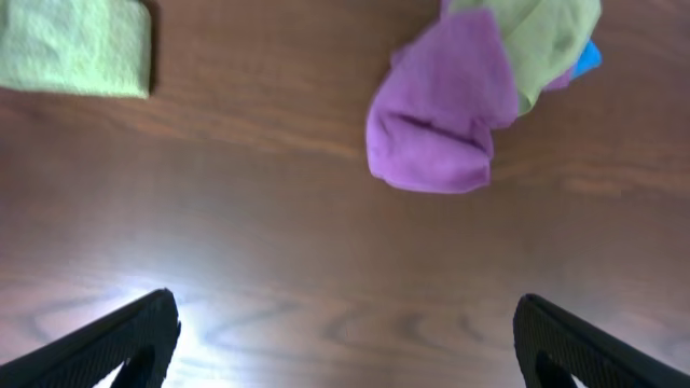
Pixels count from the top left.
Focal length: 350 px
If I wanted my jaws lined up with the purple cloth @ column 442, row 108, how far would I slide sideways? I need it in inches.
Right: 4.4 in.

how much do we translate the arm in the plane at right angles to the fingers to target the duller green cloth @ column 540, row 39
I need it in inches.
Right: 9.0 in / up: 2.6 in.

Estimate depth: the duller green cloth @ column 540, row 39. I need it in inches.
15.8 in.

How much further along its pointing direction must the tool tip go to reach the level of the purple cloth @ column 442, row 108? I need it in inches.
12.8 in.

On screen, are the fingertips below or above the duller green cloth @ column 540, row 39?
Below.

